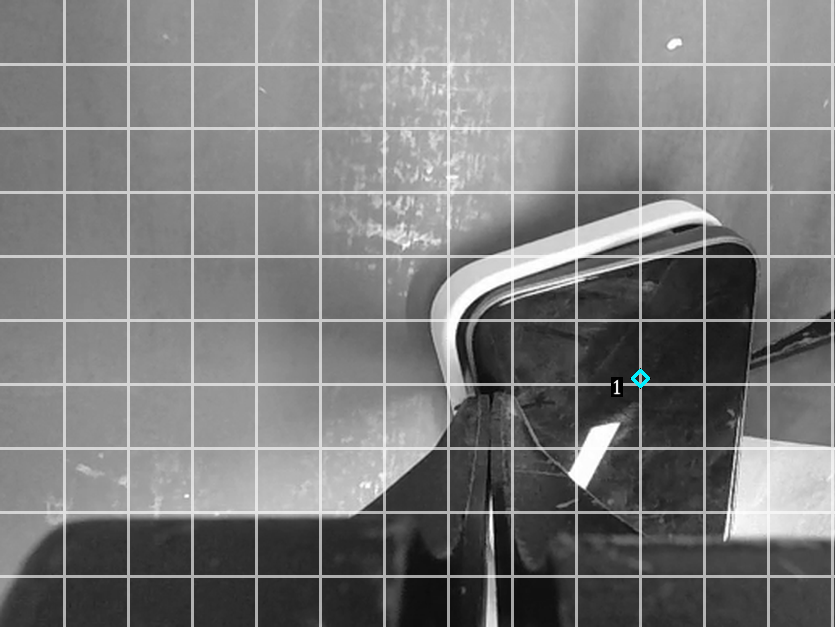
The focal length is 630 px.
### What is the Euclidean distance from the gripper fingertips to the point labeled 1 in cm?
3.8 centimetres

